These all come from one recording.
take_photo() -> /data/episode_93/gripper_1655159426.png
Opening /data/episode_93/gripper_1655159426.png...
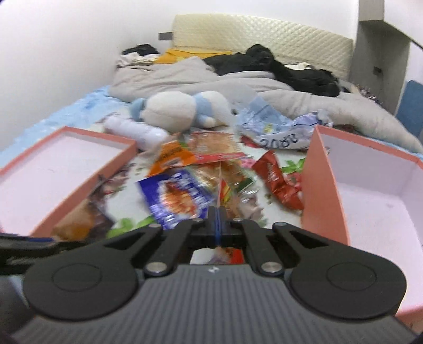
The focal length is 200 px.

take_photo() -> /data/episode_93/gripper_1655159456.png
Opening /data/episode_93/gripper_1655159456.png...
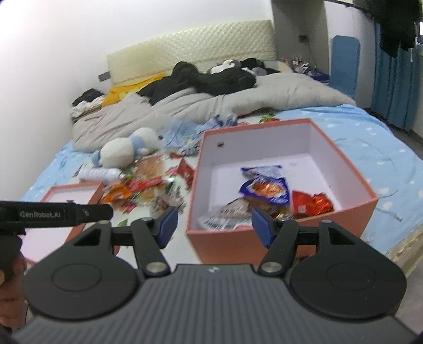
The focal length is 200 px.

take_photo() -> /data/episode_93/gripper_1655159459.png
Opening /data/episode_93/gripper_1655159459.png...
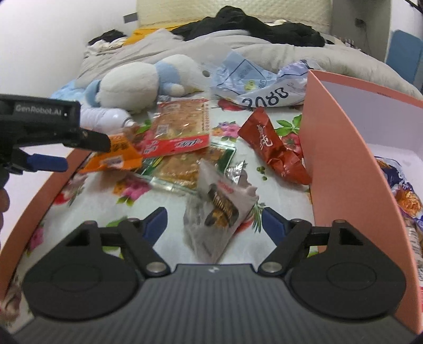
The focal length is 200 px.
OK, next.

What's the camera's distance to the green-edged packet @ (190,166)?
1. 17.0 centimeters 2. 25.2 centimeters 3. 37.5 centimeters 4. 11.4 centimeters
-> 2
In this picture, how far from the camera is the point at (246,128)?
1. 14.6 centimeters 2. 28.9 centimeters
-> 2
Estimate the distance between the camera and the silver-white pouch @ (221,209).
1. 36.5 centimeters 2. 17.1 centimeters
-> 2
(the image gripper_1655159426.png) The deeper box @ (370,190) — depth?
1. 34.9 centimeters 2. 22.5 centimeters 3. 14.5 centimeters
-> 1
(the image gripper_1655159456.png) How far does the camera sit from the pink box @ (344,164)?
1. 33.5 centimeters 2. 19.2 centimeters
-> 1
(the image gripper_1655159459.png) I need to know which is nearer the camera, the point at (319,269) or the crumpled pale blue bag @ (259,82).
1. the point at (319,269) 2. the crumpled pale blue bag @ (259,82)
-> 1
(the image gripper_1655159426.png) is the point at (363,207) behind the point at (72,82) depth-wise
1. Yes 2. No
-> 2
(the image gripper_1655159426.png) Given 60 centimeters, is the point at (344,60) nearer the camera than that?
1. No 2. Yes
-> 1
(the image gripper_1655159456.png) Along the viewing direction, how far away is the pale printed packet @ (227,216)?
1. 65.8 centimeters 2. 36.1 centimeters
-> 2
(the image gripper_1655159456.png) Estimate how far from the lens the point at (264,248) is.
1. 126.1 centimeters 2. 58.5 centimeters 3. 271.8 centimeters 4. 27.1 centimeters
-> 4
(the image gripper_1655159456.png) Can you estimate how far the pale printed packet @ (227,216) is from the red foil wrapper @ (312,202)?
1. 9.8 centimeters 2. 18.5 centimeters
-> 2
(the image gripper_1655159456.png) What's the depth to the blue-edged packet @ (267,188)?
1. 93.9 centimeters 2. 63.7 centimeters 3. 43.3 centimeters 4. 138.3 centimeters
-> 3
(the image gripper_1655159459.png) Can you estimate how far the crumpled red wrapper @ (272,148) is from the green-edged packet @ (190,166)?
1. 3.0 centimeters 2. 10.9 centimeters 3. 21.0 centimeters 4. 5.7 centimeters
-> 2
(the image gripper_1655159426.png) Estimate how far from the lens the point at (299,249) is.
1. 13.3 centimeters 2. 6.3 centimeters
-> 2
